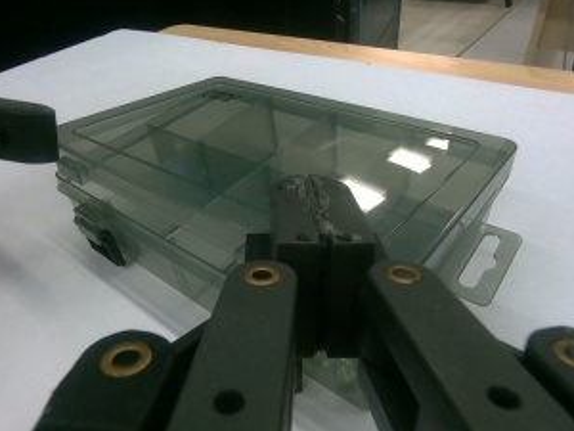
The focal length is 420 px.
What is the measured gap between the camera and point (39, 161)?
18.5 centimetres

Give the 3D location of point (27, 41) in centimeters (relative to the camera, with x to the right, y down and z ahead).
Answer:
(-49.2, -33.1, 77.5)

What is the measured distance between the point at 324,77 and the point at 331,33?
124.0cm

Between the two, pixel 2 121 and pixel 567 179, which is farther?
pixel 567 179

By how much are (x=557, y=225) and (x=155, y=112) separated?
23.9 centimetres

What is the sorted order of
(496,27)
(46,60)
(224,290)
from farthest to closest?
(496,27) > (46,60) > (224,290)

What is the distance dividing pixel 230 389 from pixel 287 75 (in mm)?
388

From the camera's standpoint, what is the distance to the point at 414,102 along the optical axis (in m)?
0.335

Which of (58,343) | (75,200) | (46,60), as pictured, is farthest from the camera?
(46,60)

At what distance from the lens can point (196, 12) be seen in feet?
3.588

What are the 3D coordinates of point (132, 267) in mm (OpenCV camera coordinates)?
(-82, 28, 219)

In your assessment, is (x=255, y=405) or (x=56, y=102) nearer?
(x=255, y=405)

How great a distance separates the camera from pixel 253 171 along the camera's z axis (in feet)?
0.689

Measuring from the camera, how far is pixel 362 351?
0.269 feet

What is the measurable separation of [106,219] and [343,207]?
5.49 inches

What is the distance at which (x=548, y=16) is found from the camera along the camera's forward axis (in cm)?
128.4

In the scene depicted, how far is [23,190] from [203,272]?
20.3cm

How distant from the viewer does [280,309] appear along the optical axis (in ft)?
0.218

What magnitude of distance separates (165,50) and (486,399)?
533 millimetres

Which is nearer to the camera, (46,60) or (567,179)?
(567,179)

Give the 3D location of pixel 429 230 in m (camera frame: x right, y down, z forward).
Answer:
(0.055, 0.006, 0.161)

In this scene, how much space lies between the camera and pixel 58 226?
25.3cm

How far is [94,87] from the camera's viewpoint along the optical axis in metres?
0.433
